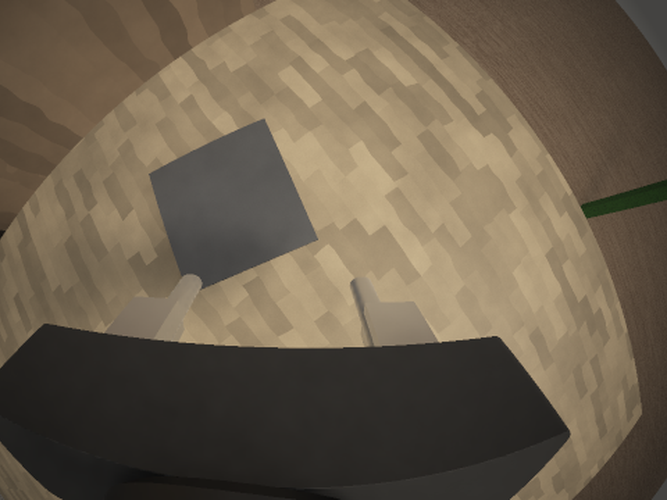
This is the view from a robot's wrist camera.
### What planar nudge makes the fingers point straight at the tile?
40 mm left and 16 mm up

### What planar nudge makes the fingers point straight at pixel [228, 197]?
42 mm left and 22 mm up

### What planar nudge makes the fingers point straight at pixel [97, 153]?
185 mm left and 67 mm up

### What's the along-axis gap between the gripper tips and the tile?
95 mm

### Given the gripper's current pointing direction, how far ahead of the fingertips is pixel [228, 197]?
98 mm

